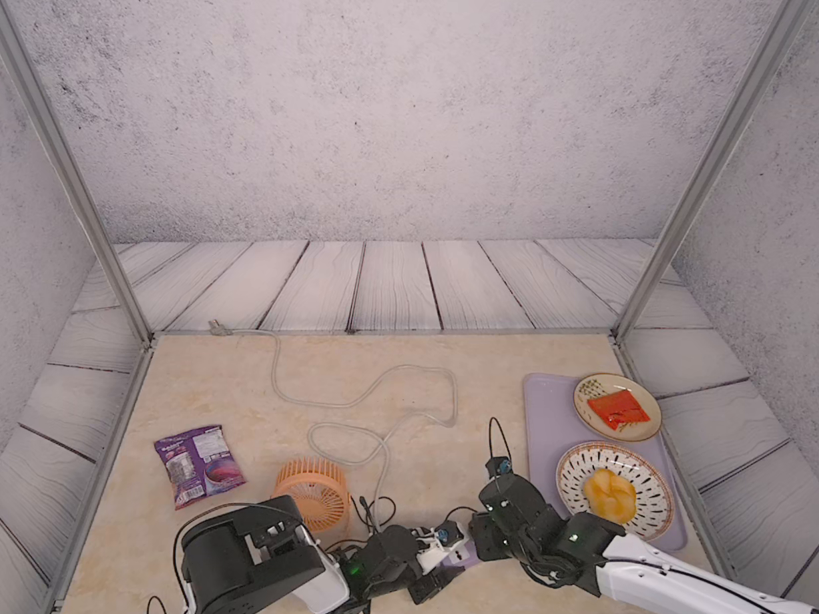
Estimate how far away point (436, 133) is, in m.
0.91
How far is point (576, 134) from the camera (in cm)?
91.3
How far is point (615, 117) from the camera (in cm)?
89.0
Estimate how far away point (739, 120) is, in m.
0.86
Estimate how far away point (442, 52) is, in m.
0.81
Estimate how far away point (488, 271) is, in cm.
113.1
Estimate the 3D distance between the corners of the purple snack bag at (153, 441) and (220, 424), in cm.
13.4
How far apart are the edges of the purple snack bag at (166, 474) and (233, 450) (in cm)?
13.0
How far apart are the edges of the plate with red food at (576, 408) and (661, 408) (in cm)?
17.3
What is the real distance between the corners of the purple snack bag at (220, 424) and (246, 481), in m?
0.14
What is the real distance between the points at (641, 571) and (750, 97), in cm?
81.0
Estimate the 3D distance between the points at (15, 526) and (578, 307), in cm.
122.7
